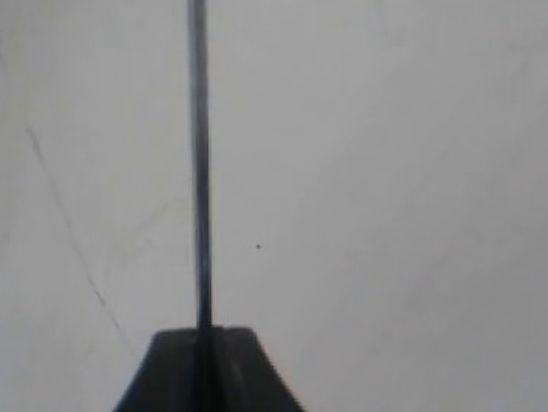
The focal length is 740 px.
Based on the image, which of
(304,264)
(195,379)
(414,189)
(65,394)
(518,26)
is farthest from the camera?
(65,394)

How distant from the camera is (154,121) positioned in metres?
0.22

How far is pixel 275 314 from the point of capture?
25.5cm

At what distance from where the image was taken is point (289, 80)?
205 mm

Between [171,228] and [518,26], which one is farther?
[171,228]

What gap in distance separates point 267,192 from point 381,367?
0.244ft

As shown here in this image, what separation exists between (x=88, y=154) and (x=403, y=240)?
0.10 metres

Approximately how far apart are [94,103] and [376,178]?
0.290 feet

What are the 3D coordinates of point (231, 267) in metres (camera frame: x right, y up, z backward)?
(-0.014, -0.021, -0.248)

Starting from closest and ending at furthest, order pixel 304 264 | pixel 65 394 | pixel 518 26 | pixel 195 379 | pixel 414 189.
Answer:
pixel 195 379, pixel 518 26, pixel 414 189, pixel 304 264, pixel 65 394

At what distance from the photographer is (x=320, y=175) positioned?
220 mm

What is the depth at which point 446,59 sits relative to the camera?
193 mm

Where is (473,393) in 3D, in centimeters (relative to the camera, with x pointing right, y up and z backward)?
(6.3, -6.0, -25.2)

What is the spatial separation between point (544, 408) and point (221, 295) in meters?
0.11

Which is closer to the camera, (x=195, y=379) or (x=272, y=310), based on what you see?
(x=195, y=379)

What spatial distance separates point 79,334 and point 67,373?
0.03m

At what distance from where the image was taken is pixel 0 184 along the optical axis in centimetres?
25.4

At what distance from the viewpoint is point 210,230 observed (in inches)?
9.52

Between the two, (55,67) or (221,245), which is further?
(221,245)

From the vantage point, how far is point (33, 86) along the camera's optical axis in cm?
22.7

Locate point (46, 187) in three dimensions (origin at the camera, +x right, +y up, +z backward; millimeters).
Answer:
(-78, 6, -249)

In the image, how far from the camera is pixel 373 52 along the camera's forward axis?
196mm

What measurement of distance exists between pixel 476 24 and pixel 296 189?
2.71 inches
